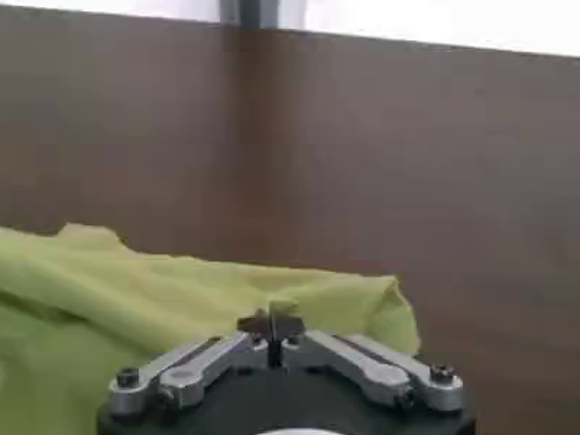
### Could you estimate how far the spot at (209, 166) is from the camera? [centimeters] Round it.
The camera is 38 centimeters from the spot at (209, 166).

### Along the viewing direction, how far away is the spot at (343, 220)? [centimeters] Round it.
34 centimeters, roughly.

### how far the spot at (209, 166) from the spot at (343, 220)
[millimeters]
Roughly 118 millimeters in a straight line.

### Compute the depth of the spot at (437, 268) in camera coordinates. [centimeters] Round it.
Roughly 31 centimeters.

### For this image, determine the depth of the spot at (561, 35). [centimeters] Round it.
Depth: 70 centimeters.

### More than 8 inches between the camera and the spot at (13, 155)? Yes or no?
Yes.

